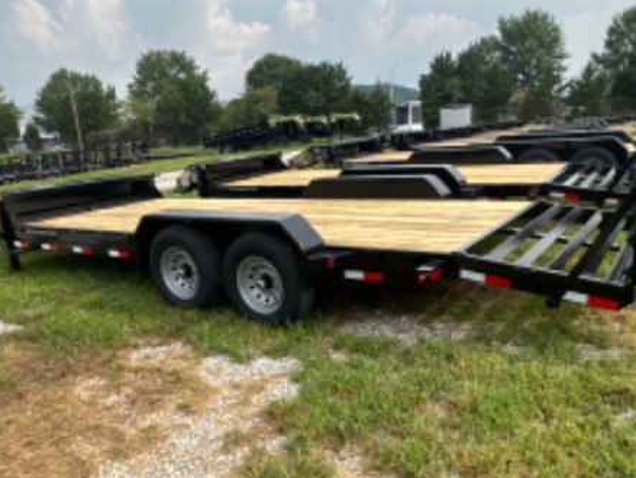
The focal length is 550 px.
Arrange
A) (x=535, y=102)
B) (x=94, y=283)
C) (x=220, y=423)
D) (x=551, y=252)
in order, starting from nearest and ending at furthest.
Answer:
(x=220, y=423) → (x=551, y=252) → (x=94, y=283) → (x=535, y=102)

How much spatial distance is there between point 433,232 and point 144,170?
21.1 m

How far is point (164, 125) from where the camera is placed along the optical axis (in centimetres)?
5709

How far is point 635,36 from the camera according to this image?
54.9 metres

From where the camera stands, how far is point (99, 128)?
59.0 meters

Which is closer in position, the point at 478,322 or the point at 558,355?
the point at 558,355

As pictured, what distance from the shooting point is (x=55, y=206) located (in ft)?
24.1

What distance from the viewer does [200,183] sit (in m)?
8.49

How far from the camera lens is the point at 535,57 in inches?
2512

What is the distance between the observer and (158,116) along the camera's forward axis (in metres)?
57.0

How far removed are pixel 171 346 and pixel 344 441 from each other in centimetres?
196

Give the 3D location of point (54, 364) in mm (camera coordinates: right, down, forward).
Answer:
(-1963, 953, 4196)

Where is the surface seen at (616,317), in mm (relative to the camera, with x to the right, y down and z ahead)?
(2255, 600, 3979)

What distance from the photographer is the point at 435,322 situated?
4291mm

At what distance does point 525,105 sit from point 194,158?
1382 inches

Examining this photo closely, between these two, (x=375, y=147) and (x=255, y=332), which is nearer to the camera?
(x=255, y=332)

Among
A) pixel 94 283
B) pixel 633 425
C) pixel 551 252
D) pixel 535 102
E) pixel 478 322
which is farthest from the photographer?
pixel 535 102

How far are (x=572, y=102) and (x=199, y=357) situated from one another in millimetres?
50943

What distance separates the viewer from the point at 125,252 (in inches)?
214

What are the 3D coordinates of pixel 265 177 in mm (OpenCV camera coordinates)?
(-836, -993, 9317)

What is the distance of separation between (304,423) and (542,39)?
230 ft

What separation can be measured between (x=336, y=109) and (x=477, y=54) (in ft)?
45.2

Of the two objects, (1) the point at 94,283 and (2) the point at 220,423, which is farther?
(1) the point at 94,283
